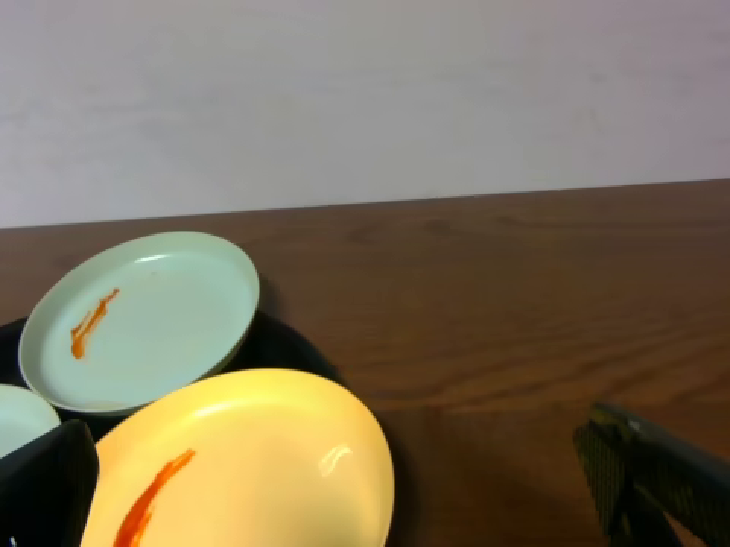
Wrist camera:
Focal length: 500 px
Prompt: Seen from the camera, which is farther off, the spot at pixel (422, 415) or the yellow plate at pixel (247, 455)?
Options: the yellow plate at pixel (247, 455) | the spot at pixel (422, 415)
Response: the spot at pixel (422, 415)

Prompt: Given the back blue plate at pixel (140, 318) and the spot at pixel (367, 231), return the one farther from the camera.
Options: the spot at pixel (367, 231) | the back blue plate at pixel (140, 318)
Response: the spot at pixel (367, 231)

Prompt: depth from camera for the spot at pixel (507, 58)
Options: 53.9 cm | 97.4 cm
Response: 53.9 cm

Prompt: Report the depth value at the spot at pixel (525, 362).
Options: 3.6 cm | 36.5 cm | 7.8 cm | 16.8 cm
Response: 36.5 cm

